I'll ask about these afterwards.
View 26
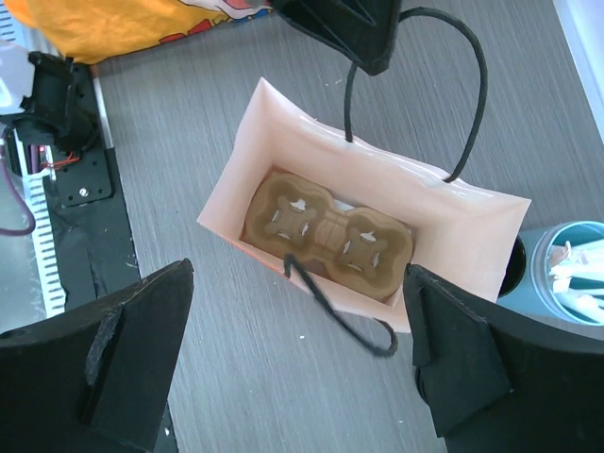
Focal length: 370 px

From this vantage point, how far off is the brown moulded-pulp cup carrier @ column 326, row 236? About 48.0 cm
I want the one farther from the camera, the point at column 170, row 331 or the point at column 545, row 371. The point at column 170, row 331
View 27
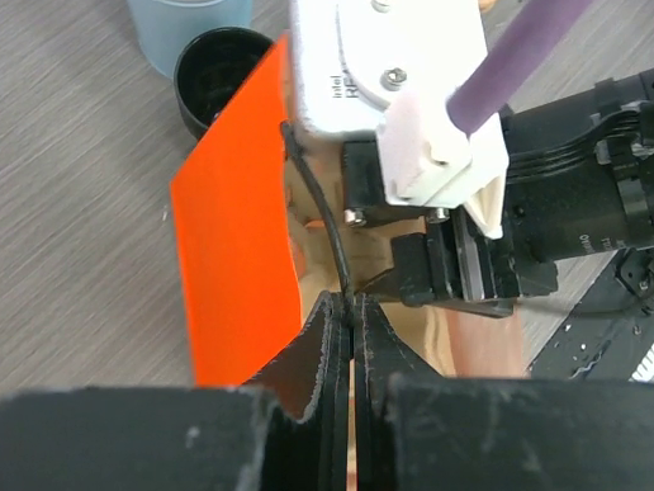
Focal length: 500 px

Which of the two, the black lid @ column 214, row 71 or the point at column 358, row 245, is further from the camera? The black lid @ column 214, row 71
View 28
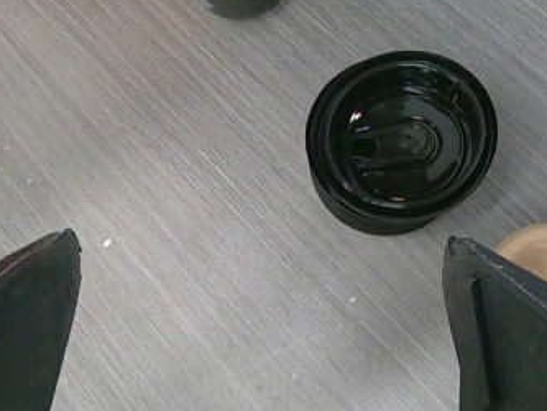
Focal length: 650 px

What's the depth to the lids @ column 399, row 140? About 33.0 cm
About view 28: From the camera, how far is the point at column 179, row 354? About 42.4 cm
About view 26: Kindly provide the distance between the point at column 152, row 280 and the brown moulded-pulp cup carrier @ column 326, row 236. About 37.3 cm
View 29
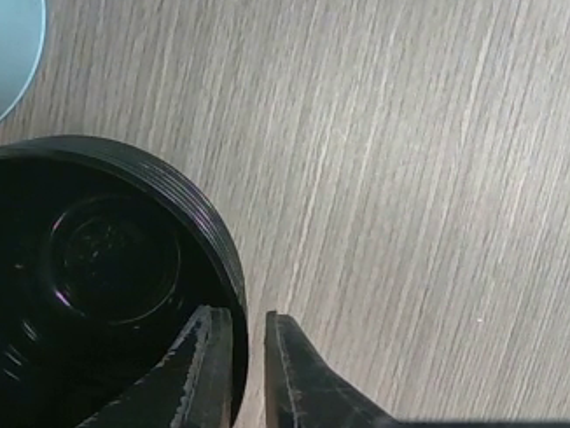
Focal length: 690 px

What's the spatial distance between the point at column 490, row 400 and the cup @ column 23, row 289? About 19.7 cm
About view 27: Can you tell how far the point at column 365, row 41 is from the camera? About 10.6 cm
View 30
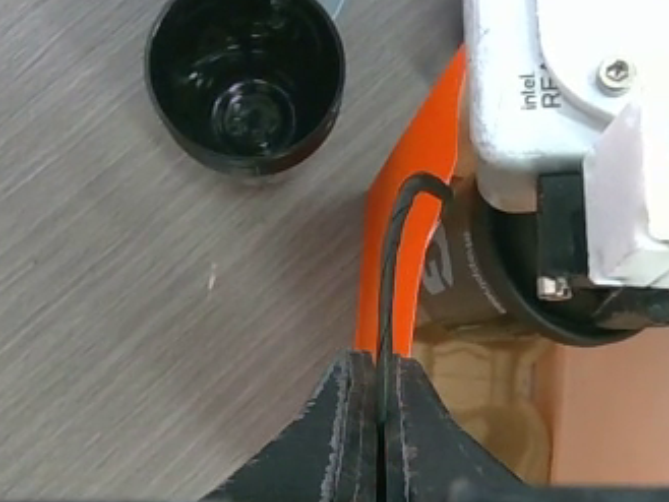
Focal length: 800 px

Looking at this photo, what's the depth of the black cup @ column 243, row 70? About 43.9 cm
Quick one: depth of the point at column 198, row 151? About 36.6 cm
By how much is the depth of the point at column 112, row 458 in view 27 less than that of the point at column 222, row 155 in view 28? 40.5 cm
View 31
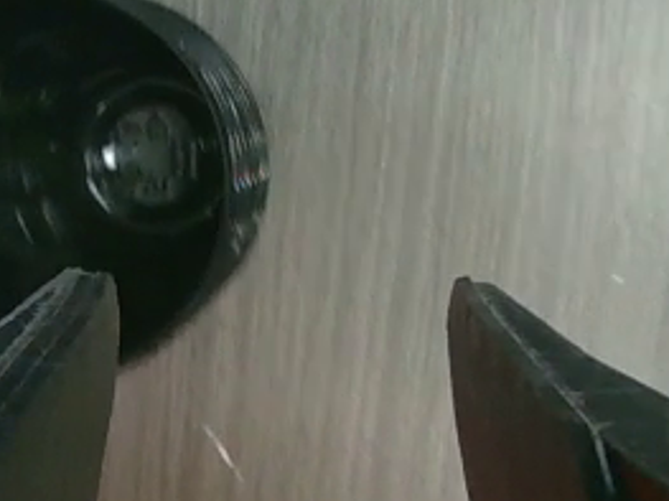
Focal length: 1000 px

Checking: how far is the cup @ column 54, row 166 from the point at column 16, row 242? About 3.0 cm
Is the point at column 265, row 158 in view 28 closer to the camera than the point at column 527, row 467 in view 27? No
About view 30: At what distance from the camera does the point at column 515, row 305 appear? About 26.6 cm
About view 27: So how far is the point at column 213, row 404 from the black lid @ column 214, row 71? About 42.5 cm
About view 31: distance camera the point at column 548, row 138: About 32.6 cm
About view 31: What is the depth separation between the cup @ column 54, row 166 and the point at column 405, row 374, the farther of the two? About 6.5 cm
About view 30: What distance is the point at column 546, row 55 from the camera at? About 11.1 cm
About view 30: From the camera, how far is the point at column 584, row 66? About 10.9 cm
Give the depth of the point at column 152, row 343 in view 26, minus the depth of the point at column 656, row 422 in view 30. -35.7 cm
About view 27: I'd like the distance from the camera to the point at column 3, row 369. About 43.5 cm
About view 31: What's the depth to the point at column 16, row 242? About 25.9 cm
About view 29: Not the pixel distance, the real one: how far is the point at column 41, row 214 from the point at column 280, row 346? About 11.9 cm
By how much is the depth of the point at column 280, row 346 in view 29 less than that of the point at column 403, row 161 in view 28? 21.1 cm
